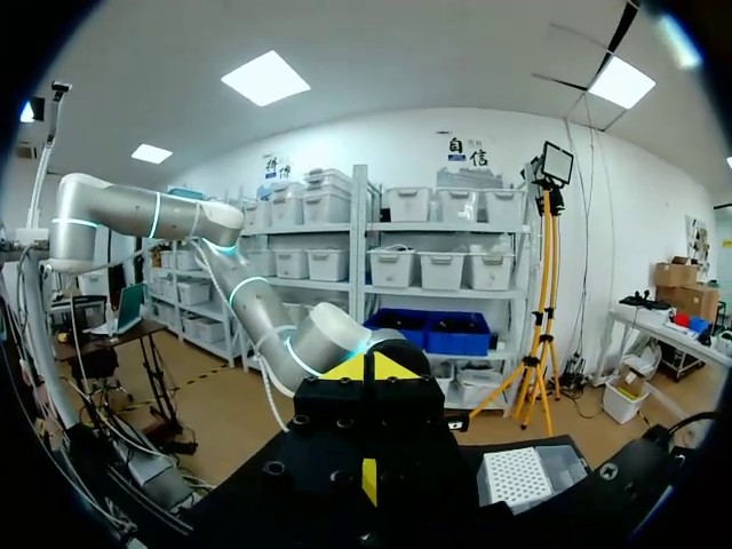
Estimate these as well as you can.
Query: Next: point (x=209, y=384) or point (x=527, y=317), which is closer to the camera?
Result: point (x=527, y=317)
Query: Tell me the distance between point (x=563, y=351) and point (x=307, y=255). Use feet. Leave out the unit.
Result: 8.3
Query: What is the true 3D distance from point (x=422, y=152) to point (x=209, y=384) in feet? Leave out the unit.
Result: 9.4
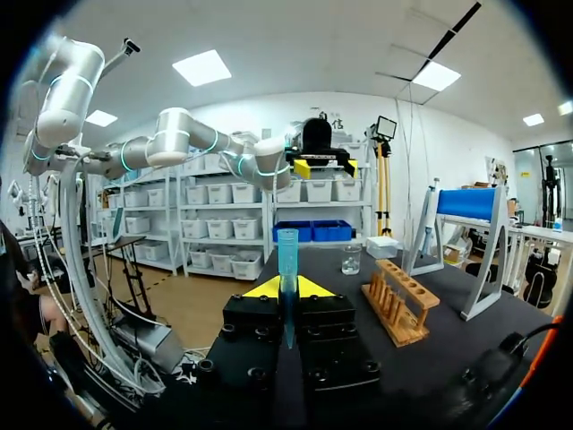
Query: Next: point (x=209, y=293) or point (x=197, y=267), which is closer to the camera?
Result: point (x=209, y=293)
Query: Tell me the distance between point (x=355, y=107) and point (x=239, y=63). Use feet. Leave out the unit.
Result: 5.8
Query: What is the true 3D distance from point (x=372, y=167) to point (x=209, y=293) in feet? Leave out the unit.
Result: 7.5
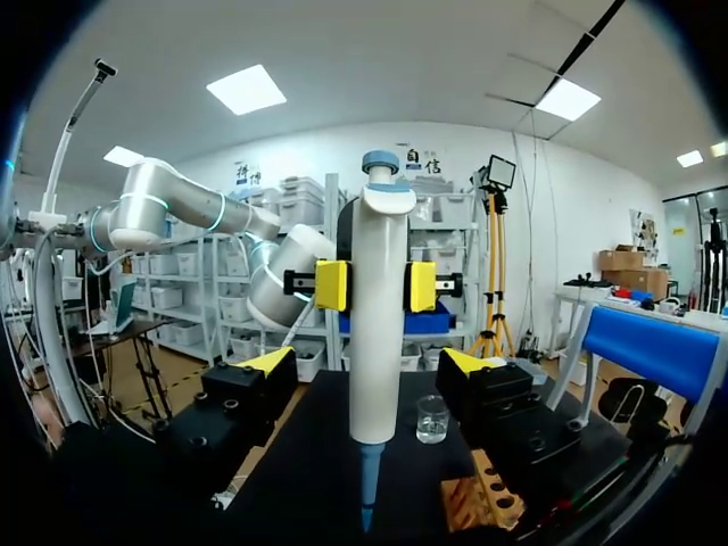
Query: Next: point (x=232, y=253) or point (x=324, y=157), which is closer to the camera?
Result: point (x=232, y=253)
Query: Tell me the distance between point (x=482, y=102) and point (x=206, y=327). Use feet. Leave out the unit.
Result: 11.7
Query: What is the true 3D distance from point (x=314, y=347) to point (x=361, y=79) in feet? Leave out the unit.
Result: 7.8
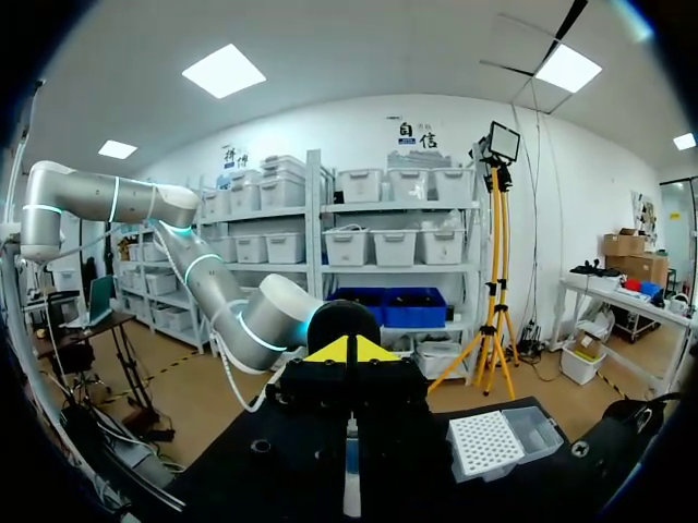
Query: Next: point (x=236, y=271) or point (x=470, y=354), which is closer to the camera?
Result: point (x=470, y=354)
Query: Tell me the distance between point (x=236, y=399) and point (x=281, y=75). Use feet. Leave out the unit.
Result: 8.9
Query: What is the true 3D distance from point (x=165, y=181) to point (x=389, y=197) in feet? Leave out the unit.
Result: 10.9
